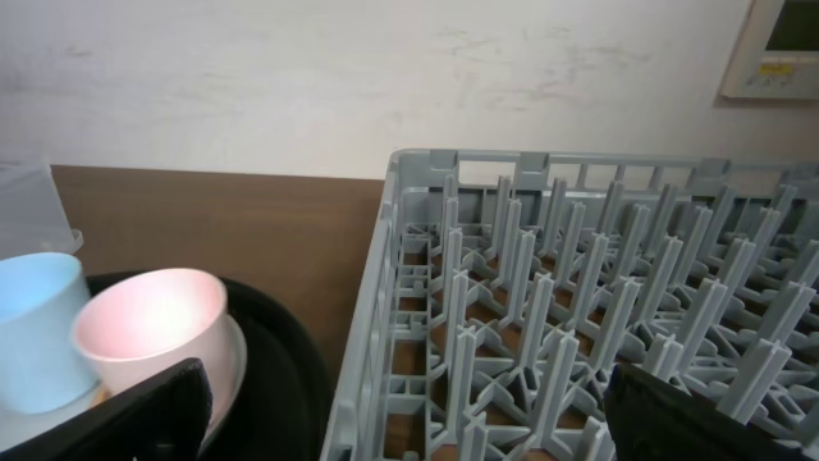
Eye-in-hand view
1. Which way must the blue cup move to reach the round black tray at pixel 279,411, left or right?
Right
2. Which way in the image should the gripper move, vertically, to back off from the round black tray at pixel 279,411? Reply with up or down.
Up
